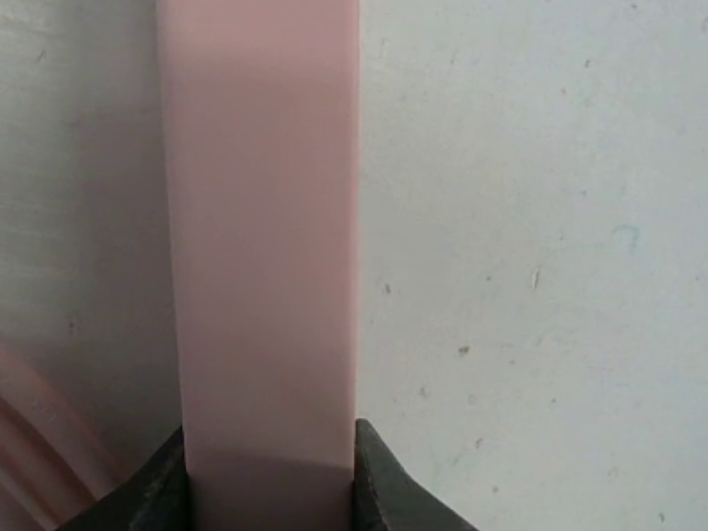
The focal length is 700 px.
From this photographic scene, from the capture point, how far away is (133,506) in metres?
0.093

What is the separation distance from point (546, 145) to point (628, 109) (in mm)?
31

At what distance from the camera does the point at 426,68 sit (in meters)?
0.159

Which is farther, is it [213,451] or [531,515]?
[531,515]

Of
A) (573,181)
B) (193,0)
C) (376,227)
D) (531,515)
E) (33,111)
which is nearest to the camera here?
(193,0)

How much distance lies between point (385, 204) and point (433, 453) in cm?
7.3

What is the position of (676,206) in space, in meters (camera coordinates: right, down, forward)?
(0.099, -0.018, 0.221)

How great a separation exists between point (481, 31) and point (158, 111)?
78 mm

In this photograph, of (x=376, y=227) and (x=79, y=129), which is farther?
(x=376, y=227)

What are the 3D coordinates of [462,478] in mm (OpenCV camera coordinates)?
(31, 62, 199)

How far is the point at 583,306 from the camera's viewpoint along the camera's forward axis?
0.684 ft

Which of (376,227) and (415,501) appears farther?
(376,227)

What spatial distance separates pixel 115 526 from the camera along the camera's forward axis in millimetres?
87

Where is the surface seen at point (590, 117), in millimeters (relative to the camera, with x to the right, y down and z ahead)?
(63, -39, 191)

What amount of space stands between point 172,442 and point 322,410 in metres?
0.033

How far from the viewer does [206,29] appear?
0.094 meters

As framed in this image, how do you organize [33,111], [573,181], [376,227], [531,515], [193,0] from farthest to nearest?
1. [531,515]
2. [573,181]
3. [376,227]
4. [33,111]
5. [193,0]

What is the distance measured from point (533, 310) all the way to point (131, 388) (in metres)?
0.113

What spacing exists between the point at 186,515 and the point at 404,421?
84mm

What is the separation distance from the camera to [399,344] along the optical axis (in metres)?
0.174

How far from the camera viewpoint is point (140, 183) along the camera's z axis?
13.1 cm

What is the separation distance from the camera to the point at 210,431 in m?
0.106

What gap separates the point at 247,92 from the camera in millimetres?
97
